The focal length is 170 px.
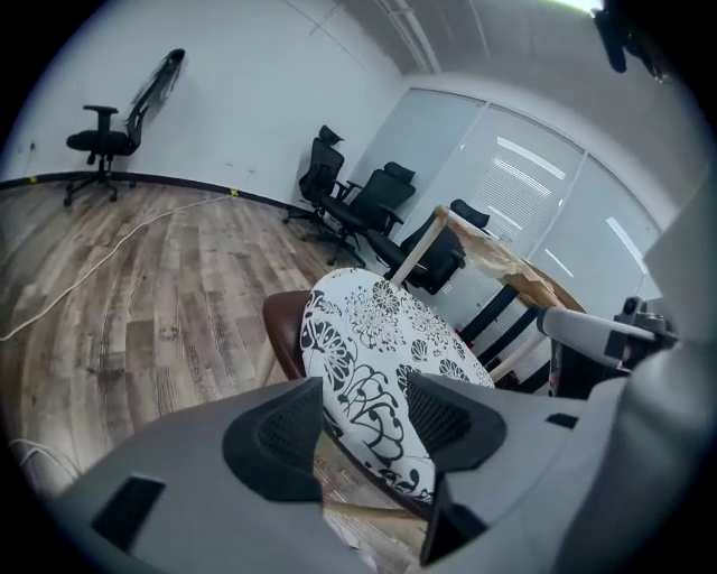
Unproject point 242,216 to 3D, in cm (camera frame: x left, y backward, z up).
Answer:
(101.6, -121.5, 62.7)

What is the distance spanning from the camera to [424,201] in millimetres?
1508

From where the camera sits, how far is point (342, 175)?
6.558ft

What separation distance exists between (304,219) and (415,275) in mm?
1473

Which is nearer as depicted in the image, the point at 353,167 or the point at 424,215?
the point at 424,215

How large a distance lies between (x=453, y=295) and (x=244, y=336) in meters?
1.413

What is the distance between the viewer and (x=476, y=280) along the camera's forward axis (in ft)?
3.876

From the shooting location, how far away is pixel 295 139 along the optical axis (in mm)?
1442

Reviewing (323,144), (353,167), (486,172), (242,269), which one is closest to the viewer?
(242,269)

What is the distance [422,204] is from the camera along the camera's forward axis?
1.517m

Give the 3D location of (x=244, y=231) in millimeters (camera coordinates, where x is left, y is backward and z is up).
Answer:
(850, -1062, 427)

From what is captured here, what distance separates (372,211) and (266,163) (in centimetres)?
130.8

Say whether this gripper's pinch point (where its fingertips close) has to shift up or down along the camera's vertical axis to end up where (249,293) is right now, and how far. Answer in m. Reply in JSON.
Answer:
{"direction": "up", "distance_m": 0.038}

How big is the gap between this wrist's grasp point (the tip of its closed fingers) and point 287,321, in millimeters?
113

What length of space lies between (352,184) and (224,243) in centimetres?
154.2

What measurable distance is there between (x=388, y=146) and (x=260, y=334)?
7.521 feet

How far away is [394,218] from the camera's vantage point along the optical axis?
1142 millimetres

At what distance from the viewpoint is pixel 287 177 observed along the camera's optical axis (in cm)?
172.3

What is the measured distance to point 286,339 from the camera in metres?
0.163

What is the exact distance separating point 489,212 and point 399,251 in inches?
37.87

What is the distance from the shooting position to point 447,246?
119.7cm

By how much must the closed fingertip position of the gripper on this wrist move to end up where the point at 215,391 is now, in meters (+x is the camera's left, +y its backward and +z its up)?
(0.407, -0.227, -0.228)

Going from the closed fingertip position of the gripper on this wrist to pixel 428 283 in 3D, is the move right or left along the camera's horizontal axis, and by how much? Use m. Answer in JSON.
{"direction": "right", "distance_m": 0.403}

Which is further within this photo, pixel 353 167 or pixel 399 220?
pixel 353 167

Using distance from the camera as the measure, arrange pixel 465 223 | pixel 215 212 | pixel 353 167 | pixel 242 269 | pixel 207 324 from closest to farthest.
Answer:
1. pixel 465 223
2. pixel 207 324
3. pixel 242 269
4. pixel 215 212
5. pixel 353 167

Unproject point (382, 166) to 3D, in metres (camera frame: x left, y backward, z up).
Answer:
(-0.256, -1.734, 1.460)

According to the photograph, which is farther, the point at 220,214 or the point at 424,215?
the point at 424,215
